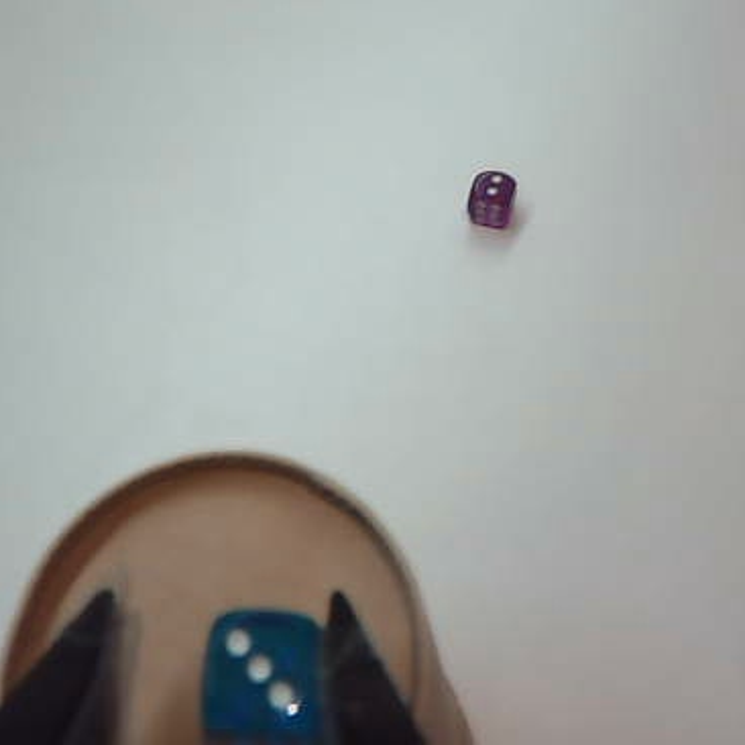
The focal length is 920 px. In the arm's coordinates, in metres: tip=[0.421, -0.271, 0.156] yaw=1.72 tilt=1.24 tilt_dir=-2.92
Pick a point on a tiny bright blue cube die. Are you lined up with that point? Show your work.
Tiny bright blue cube die: at (263, 678)
Spot straight below the gripper: (247, 671)
Gap right in the image ≈ 0.002 m
Gap up in the image ≈ -0.001 m
Image right, in the arm's axes = (cos(yaw), sin(yaw)) = (cos(1.72), sin(1.72)) = (-0.149, 0.989)
Image up, in the arm's axes = (-sin(yaw), cos(yaw)) = (-0.989, -0.149)
Move = gap right × image right + gap up × image up = 0.002 × (-0.149, 0.989) + (-0.001) × (-0.989, -0.149) = (0.001, 0.002) m
Goal = tip + move = (0.421, -0.271) + (0.001, 0.002) = (0.422, -0.269) m
Length of the move = √(0.001² + 0.002²) = 0.002 m
Lined up (within 0.02 m)? 0.002 < 0.02, so yes
